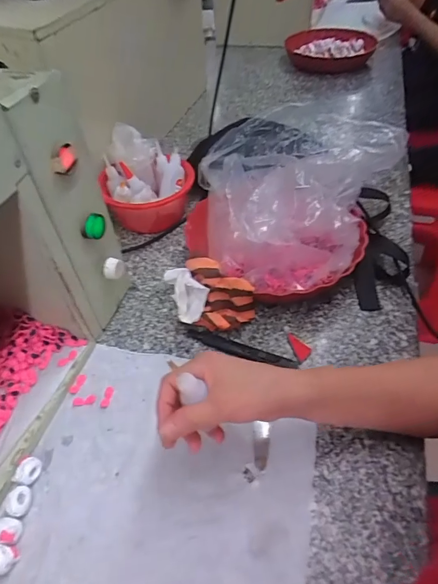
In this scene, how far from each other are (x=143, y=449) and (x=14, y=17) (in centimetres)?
63.0

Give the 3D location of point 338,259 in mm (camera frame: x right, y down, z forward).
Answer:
(157, -43, 528)

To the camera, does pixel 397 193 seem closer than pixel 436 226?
Yes

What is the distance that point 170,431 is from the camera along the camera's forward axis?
1.069 feet

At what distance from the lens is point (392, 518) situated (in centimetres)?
35.7

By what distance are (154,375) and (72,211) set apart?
0.204 metres

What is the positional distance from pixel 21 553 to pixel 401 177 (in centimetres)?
74.6

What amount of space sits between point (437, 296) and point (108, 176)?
104.0 cm

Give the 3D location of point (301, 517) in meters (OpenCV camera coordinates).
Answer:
(0.074, 0.203, 0.361)

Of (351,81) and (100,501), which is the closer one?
(100,501)

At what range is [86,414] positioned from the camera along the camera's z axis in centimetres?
43.9

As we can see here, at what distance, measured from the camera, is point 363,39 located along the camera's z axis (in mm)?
1105

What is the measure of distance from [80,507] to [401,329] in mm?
405

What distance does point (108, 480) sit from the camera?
39.0 centimetres

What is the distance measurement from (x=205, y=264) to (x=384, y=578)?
0.356m

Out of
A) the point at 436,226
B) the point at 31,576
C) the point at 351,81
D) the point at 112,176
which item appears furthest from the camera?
the point at 436,226

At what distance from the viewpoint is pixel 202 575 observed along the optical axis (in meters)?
0.333

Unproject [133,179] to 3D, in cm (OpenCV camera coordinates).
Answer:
(-13.5, -17.7, 63.3)

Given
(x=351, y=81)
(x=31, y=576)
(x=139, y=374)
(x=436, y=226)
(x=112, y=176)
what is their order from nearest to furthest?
1. (x=31, y=576)
2. (x=139, y=374)
3. (x=112, y=176)
4. (x=351, y=81)
5. (x=436, y=226)

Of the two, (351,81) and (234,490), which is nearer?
(234,490)

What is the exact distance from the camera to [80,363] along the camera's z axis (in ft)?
1.536

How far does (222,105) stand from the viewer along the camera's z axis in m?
0.954

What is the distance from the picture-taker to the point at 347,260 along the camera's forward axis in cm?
52.4
